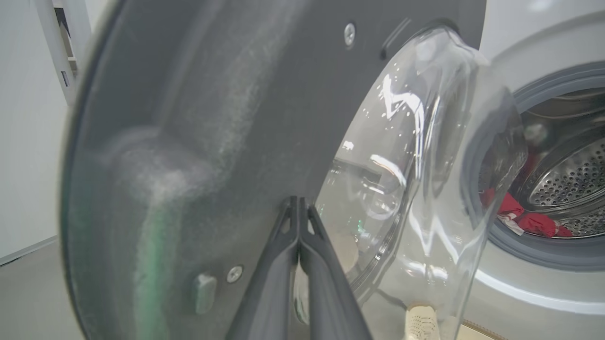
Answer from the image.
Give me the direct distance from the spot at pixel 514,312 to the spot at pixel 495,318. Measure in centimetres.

3.8 centimetres

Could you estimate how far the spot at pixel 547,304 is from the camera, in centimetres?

35.0 centimetres

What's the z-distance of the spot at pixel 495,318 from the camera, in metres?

0.410 metres

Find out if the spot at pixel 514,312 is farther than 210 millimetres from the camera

Yes

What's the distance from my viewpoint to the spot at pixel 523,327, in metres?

0.385 metres

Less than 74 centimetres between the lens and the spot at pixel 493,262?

Yes

